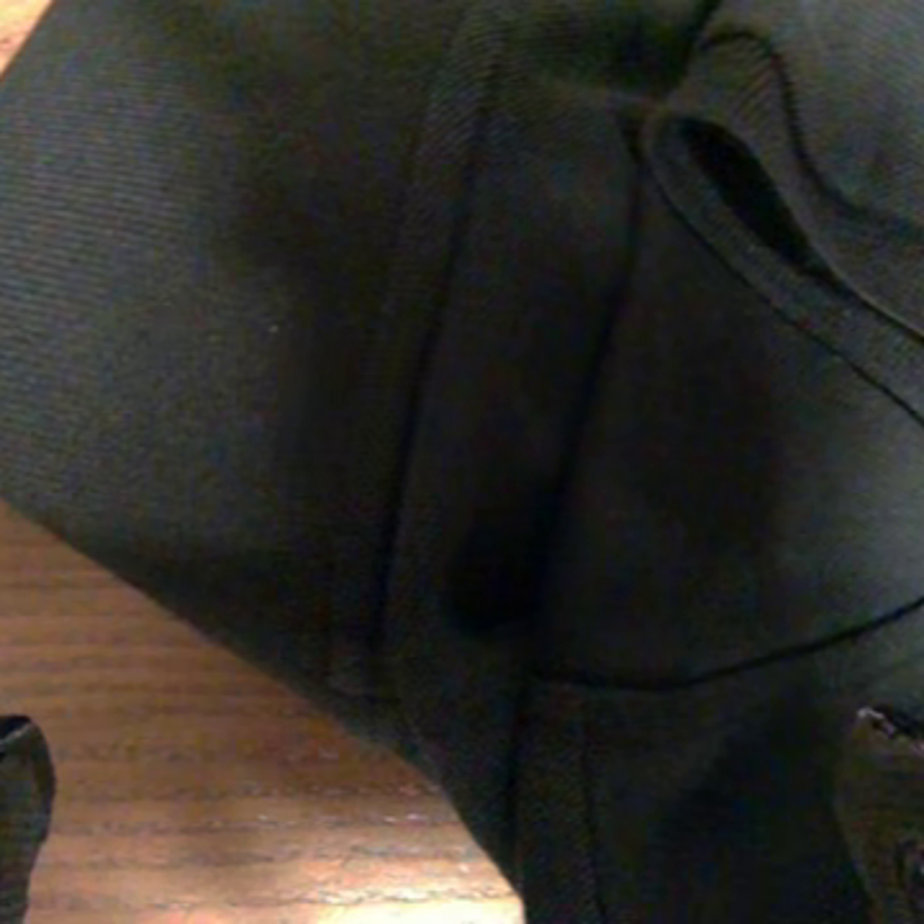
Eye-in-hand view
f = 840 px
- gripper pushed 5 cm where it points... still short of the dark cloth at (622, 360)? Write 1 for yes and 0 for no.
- 0
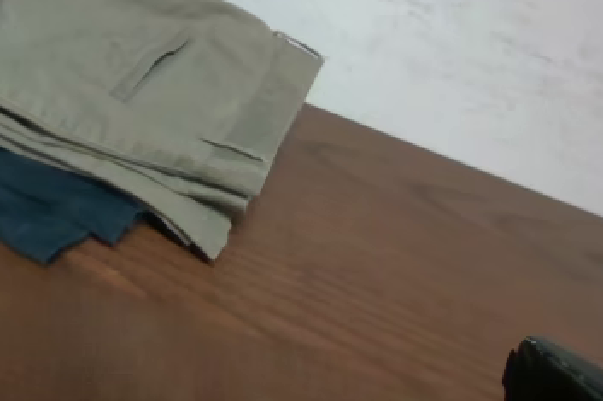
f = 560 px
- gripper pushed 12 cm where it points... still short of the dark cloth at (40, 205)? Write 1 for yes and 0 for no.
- 1
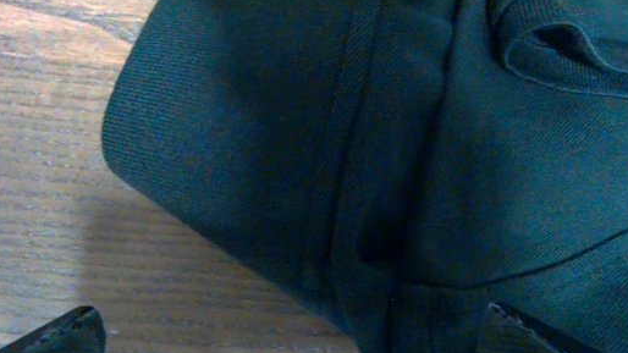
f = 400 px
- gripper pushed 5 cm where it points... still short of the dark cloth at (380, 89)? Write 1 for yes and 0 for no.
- 0
